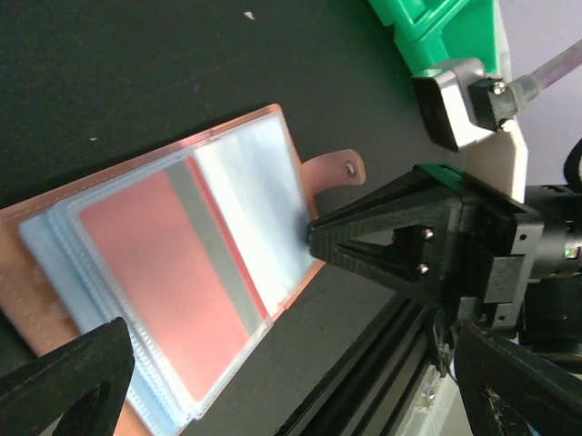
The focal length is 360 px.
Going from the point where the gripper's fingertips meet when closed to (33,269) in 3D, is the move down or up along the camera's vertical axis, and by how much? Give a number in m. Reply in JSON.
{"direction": "up", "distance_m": 0.019}

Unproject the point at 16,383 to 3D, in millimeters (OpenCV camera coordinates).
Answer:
(-49, 29, 63)

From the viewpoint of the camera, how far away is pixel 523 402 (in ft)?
0.22

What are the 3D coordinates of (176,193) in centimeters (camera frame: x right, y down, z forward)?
(-4.5, -1.1, 14.1)

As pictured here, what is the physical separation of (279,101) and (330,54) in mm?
84

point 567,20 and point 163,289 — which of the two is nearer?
point 163,289

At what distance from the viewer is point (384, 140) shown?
331 mm

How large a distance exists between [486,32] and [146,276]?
47.8 centimetres

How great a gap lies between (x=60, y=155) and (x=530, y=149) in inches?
27.49

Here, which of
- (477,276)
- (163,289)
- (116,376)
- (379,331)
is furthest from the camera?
(379,331)

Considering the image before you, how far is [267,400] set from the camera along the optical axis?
18.6 cm

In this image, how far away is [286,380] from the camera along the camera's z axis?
199 mm

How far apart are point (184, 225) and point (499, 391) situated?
115mm

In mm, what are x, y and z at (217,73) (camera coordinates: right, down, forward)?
(-37, -75, 180)

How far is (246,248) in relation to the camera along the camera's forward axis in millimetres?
169

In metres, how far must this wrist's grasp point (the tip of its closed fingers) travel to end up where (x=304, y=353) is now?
0.13

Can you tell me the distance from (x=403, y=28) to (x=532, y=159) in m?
0.43

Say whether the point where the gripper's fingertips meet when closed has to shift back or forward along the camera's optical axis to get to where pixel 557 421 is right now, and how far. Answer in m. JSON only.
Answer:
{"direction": "back", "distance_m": 0.037}

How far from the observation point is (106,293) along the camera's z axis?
116 millimetres

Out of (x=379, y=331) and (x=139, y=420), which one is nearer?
(x=139, y=420)

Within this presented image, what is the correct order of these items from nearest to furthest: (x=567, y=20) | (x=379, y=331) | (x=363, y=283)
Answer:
(x=363, y=283) → (x=379, y=331) → (x=567, y=20)

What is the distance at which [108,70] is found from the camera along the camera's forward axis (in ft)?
0.45

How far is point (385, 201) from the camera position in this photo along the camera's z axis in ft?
0.69

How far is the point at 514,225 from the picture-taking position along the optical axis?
15.9 cm

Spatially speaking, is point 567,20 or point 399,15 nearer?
point 399,15

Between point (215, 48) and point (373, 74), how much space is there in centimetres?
19.1

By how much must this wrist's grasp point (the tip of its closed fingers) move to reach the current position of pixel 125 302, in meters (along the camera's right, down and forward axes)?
(-0.057, -0.005, 0.025)
